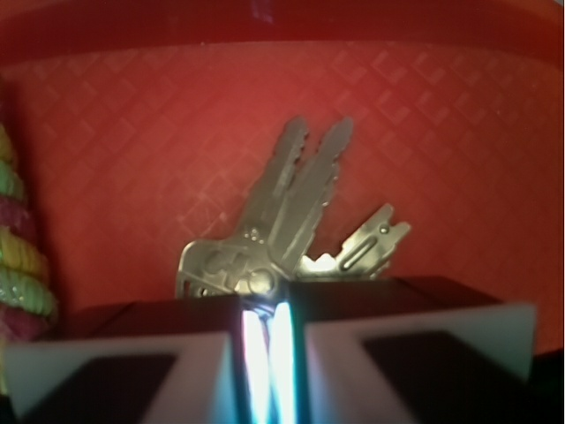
Can you tell how far the point at (242, 64) is from the camera?
[a] 64.9 cm [b] 15.8 cm [c] 32.0 cm [d] 7.8 cm

[d]

Can you tell how far the point at (196, 188) is from the camera?
[a] 4.2 cm [b] 7.7 cm

[b]

Can you tell how far the point at (66, 254) is from the camera?
[a] 14.4 cm [b] 4.0 cm [c] 7.6 cm

[c]

